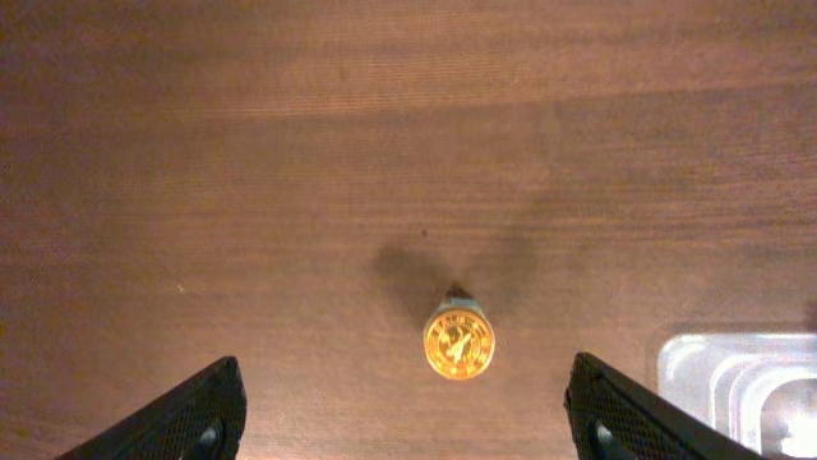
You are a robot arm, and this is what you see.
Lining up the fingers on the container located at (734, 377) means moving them 206mm right and 125mm down.
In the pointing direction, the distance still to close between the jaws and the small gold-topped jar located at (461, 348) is 108mm.
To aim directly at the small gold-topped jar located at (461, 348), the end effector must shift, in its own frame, down.
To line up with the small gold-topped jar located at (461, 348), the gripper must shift right.
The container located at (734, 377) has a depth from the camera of 259mm.
